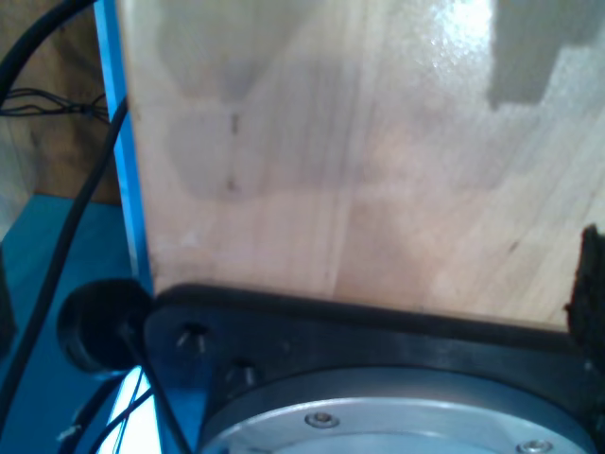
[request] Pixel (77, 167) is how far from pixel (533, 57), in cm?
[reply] Approx. 116 centimetres.
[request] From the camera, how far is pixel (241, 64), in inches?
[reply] Approx. 4 inches.
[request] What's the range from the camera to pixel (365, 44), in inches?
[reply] Approx. 4 inches.
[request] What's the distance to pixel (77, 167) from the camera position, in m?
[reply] Approx. 1.14 metres.
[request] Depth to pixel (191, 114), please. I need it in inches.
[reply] Approx. 4 inches.
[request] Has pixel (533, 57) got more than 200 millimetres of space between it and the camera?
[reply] No.
